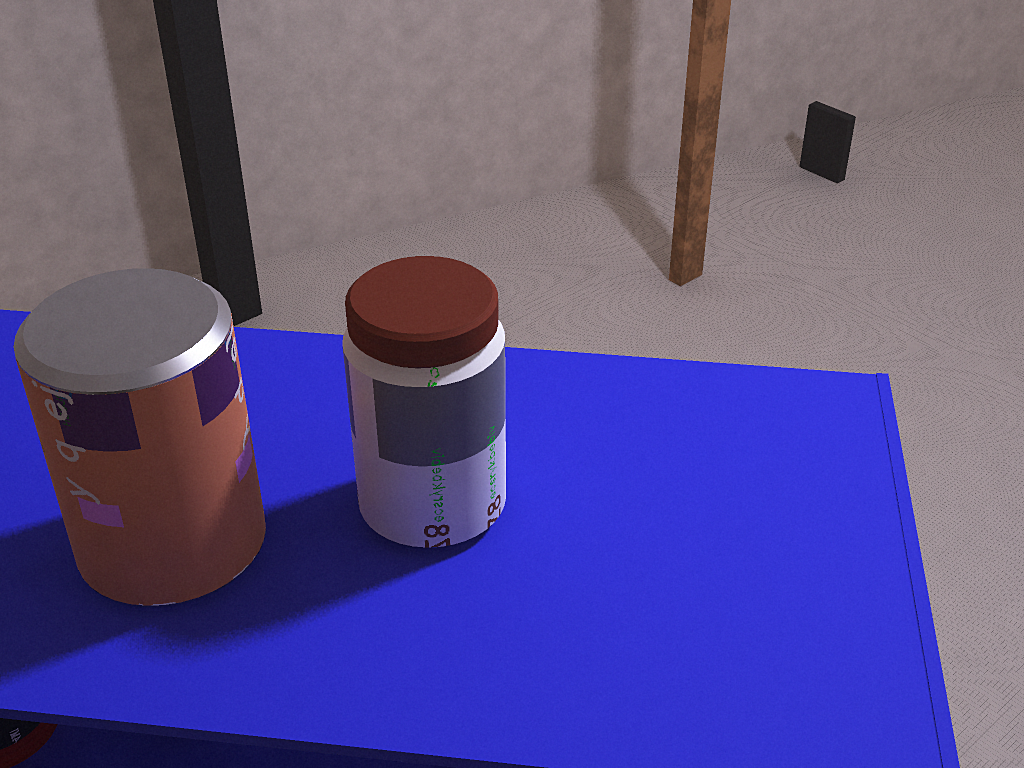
Operator: How far back from the lens is the can near (145, 433) (m)? No need to be exact.
Robot: 0.43 m
Operator: Give the 3D distance separating the jar near (426, 399) and the can near (145, 433). In m, please. No need to be exact.
Robot: 0.10 m
Operator: Along the viewing direction, how far away is the jar near (426, 399) (m)? No need to be exact.
Robot: 0.45 m
Operator: Order pixel (838, 43) and pixel (917, 643) by distance to the camera: which is closest?
Robot: pixel (917, 643)
Operator: How far away from the viewer does pixel (312, 347) sit (m)? No need to be exact.
Robot: 0.61 m
Operator: How far from pixel (838, 43) is pixel (639, 151) (m)? No need to be exact.
Robot: 0.70 m
Operator: So how much further back is pixel (983, 196) than pixel (701, 629), then (m)? No need to be exact.
Robot: 3.15 m
Operator: Please estimate how far pixel (312, 347) lies from pixel (945, 23). In m, please. No need to be exact.
Robot: 3.78 m
